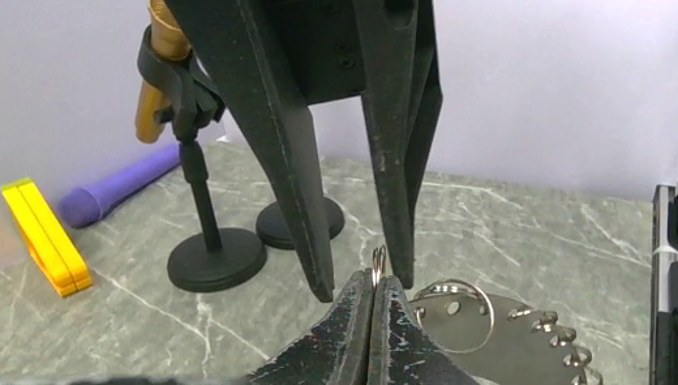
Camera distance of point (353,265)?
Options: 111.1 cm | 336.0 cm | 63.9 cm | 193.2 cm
63.9 cm
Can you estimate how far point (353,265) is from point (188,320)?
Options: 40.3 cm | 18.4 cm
18.4 cm
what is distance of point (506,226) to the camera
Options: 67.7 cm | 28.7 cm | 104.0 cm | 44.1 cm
67.7 cm
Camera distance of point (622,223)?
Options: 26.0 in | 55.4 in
26.0 in
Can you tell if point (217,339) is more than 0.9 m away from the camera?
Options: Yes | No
No
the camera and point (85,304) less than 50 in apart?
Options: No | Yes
Yes
